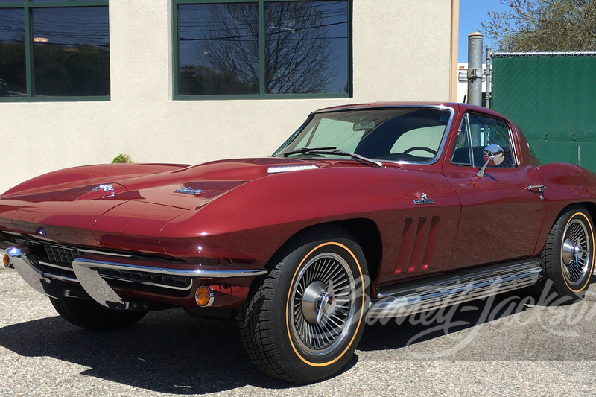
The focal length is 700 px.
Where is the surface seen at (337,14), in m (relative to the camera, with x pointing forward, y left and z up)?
(9.40, -0.53, 2.44)

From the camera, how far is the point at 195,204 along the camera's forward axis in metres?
3.03

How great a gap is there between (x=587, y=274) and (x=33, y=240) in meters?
4.03

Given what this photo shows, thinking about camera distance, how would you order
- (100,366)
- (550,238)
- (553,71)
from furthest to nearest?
1. (553,71)
2. (550,238)
3. (100,366)

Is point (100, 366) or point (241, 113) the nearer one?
point (100, 366)

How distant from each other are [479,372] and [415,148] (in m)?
1.52

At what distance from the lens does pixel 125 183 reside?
12.5 ft

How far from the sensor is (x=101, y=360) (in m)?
3.63

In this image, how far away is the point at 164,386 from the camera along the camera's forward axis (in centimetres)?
322

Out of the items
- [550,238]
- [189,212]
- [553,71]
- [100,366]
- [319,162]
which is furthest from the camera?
[553,71]

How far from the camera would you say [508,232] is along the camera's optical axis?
4485 millimetres

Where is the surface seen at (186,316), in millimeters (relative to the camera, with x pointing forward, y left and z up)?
(4677, 743, -786)

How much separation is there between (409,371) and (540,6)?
1708 centimetres

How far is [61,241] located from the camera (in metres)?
3.21

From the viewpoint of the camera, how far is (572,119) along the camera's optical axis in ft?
27.5

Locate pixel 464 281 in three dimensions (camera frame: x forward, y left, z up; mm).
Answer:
(4095, -971, -487)

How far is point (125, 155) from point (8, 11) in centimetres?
273

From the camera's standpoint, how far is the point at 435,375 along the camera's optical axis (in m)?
3.42

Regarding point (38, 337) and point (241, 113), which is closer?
point (38, 337)

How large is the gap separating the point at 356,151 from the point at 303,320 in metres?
1.49

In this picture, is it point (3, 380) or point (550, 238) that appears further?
point (550, 238)

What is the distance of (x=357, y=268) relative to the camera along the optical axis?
346 cm

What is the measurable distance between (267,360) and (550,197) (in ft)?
8.94
